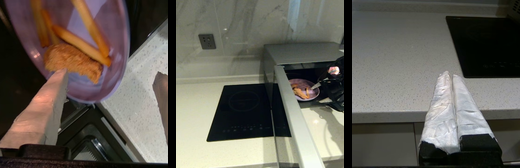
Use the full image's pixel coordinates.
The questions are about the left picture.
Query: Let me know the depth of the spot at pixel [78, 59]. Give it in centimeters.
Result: About 18cm from the camera.
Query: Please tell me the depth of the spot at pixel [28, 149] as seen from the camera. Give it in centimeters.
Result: Looks like 6cm.
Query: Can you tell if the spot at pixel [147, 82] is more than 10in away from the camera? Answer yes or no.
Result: No.
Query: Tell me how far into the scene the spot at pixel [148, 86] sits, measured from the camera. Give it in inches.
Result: The camera is 8in from the spot at pixel [148, 86].
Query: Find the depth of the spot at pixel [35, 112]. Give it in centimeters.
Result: Its depth is about 8cm.
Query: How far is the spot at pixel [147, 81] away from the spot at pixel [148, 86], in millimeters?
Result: They're about 8mm apart.
